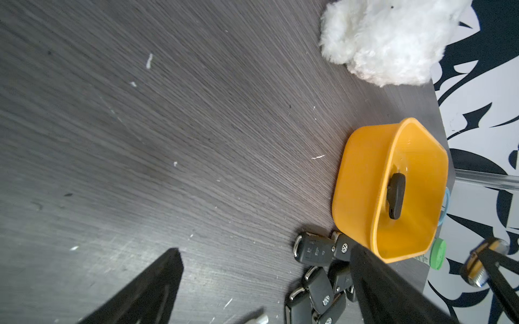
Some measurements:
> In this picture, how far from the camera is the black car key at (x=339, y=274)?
25.4 centimeters.
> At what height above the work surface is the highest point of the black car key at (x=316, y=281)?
1.8 centimeters.
